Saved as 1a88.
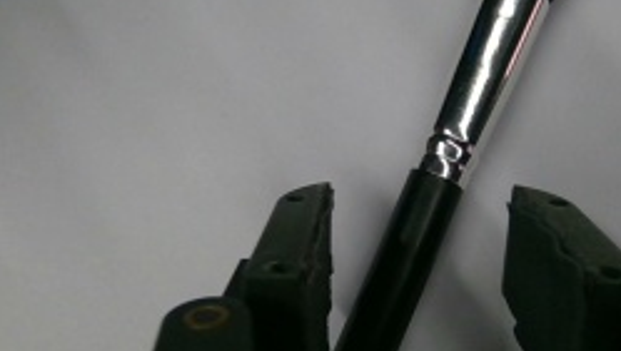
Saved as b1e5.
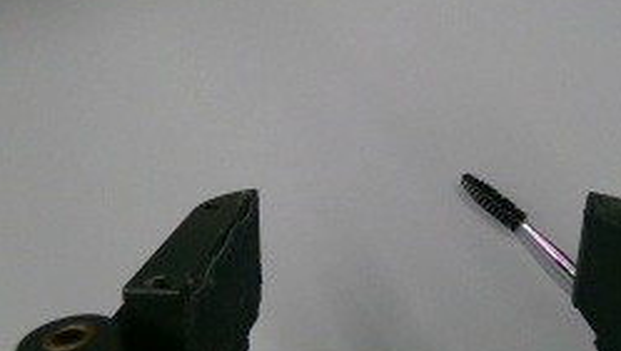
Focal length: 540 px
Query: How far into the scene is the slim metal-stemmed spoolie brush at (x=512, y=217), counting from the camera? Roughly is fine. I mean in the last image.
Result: About 7in from the camera.
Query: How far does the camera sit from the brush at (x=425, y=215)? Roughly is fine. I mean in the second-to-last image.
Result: 4in, roughly.
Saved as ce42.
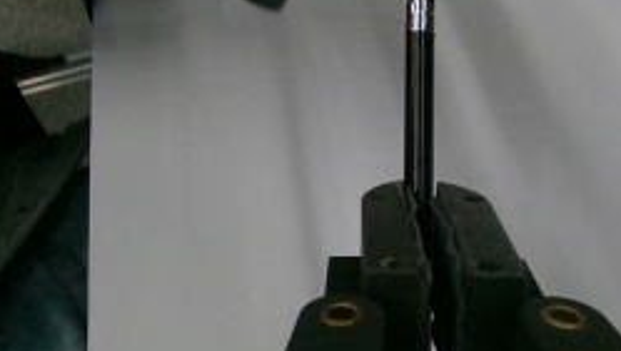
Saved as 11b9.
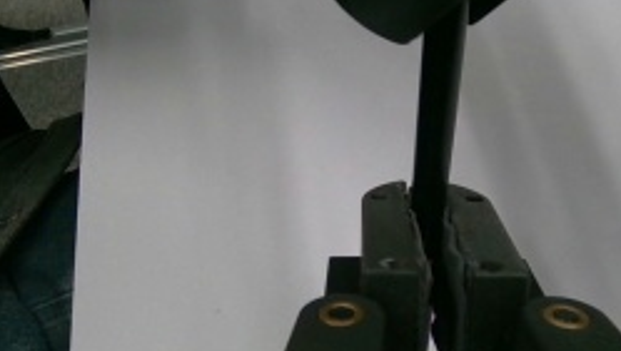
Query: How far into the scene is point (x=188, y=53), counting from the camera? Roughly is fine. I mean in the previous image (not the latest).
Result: Its depth is about 11in.
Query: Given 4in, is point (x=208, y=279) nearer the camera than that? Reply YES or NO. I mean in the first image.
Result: NO
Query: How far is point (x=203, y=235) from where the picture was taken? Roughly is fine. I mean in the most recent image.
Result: Approximately 7in.
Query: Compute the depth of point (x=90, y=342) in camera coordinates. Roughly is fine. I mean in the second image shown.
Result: Depth: 3in.
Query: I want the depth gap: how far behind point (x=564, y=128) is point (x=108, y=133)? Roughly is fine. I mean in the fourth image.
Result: Approximately 1in.
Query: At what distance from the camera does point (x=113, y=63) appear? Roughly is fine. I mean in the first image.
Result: The camera is 6in from point (x=113, y=63).
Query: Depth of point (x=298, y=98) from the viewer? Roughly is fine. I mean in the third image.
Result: The camera is 10in from point (x=298, y=98).
